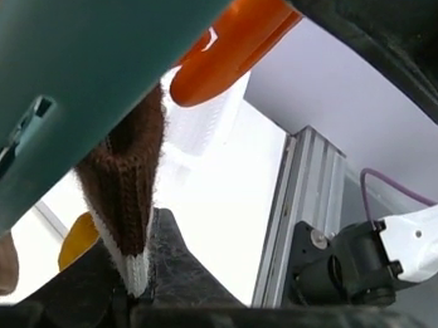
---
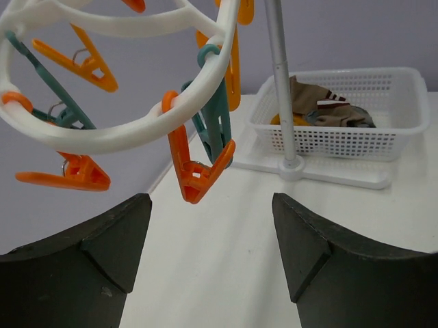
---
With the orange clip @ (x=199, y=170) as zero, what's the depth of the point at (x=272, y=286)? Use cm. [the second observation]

about 26.1 centimeters

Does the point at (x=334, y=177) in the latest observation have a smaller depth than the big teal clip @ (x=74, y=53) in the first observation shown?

no

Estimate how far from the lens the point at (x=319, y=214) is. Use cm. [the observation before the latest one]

about 73.9 centimeters

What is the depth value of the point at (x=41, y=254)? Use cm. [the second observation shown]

about 6.6 centimeters

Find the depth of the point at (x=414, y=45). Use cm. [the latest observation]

about 68.1 centimeters

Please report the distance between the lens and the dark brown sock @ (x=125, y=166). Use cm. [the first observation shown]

about 7.0 centimeters

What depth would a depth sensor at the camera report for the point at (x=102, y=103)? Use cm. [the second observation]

about 52.9 centimeters

